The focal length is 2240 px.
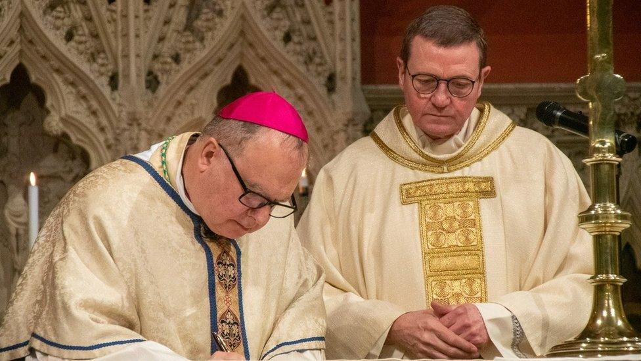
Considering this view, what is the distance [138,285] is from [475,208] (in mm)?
2347

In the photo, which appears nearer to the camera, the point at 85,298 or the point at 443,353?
the point at 85,298

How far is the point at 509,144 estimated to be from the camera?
9.62m

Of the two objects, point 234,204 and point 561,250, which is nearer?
point 234,204

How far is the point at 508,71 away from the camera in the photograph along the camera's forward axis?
42.6ft

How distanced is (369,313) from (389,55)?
4.36m

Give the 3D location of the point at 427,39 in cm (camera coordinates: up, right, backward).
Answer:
(57, 43, -911)

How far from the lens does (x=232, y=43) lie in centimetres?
1224

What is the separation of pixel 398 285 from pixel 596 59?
6.27ft

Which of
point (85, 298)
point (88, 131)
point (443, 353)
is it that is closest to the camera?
point (85, 298)

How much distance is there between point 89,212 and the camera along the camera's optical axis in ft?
23.9

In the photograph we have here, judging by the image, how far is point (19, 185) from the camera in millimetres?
12125

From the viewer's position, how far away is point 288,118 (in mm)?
7406

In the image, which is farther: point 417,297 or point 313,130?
point 313,130

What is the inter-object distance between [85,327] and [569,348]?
1506mm

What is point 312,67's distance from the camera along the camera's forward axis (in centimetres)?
1230

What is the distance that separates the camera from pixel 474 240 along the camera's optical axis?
9211 millimetres

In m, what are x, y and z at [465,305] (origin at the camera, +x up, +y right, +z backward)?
(-0.48, 0.56, -8.55)

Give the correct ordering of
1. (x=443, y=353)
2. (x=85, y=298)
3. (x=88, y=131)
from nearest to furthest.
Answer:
(x=85, y=298) < (x=443, y=353) < (x=88, y=131)

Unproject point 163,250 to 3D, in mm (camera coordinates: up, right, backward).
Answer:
(-236, -526, -7523)

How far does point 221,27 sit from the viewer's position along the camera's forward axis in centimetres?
1216

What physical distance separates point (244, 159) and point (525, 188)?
2.43m

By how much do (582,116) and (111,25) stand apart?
4748mm
